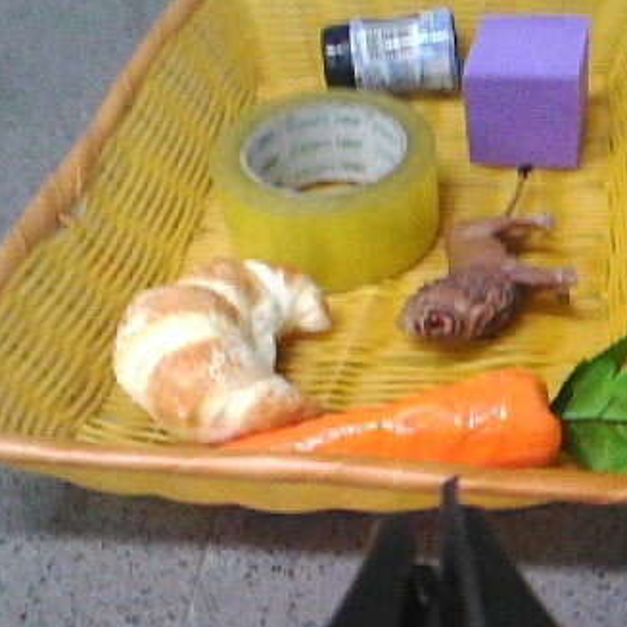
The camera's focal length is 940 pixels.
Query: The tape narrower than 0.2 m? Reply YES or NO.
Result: YES
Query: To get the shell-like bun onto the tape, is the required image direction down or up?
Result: up
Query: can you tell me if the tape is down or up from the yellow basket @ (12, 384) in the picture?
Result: up
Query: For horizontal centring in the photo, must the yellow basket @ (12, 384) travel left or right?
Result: right
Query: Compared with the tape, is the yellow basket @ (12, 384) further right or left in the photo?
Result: left
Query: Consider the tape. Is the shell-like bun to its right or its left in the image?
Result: left
